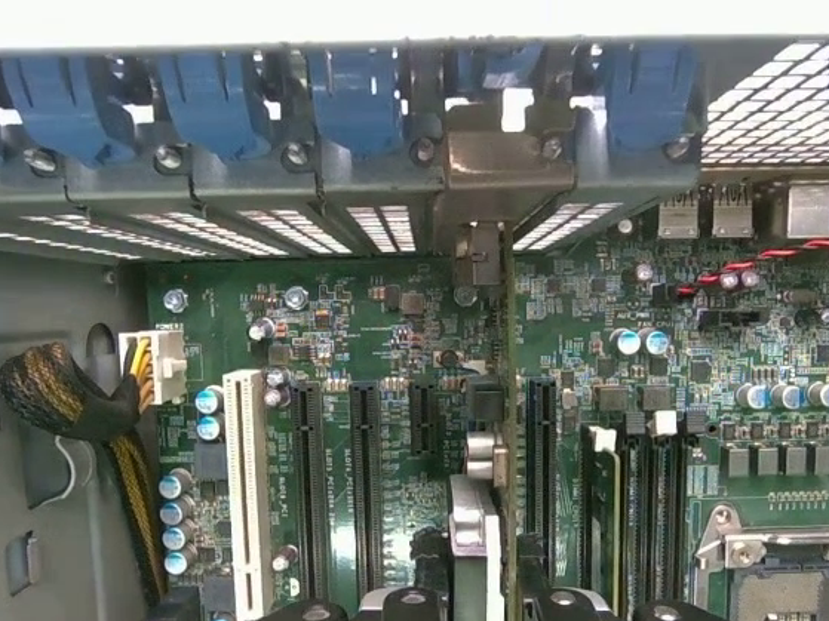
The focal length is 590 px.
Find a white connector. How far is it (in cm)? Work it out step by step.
Position in the image: (246, 475)
Edge pixels: (228, 496), (266, 494)
Apparent size = √((266 − 228)² + (496 − 494)²) = 38 px
Physical size ≈ 1.3 cm
Depth = focal length × physical size ÷ apparent size = 590 × 1.3 ÷ 38 = 20.2 cm
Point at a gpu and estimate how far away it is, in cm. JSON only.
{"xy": [475, 547], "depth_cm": 12.8}
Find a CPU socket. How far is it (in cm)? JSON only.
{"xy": [792, 584], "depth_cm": 21.3}
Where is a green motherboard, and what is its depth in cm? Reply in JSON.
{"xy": [402, 319], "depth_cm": 20.4}
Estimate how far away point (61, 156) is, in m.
0.091
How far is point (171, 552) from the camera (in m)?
0.203
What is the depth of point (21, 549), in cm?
14.9
